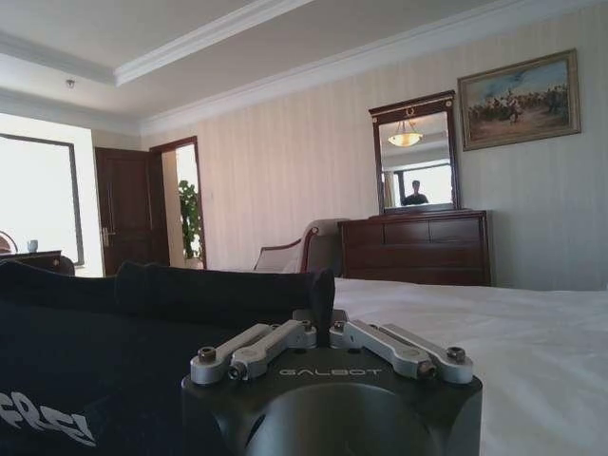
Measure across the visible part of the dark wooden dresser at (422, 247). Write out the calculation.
Real size ≈ 111.4 cm
Edges: (342, 247), (487, 247)
Size in pixels = 487 − 342 = 145 px
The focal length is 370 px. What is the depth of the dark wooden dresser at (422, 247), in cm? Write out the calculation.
Depth = focal length × real size / size in pixels = 370 × 111.4 / 145 = 284.3 cm
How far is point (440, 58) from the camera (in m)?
3.139
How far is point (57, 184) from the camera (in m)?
4.914
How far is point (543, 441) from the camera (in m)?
0.417
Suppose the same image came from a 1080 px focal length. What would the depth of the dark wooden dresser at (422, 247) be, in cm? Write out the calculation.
Depth = focal length × real size / size in pixels = 1080 × 111.4 / 145 = 829.7 cm
